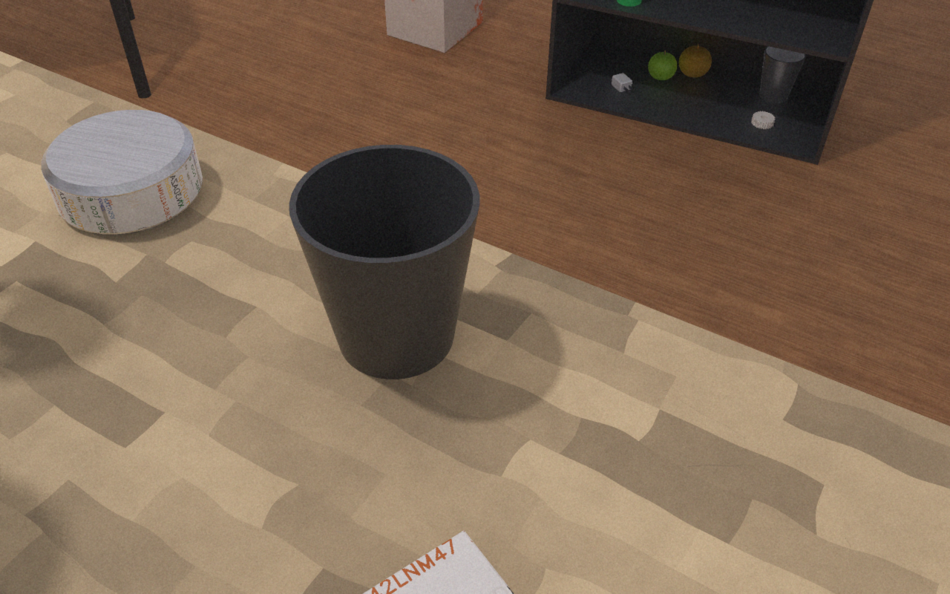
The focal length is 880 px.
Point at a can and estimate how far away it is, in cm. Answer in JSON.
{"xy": [122, 171], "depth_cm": 49.2}
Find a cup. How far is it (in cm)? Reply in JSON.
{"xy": [388, 220], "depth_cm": 44.1}
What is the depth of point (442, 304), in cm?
39.9
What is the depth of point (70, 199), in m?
0.488
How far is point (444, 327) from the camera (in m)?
0.416
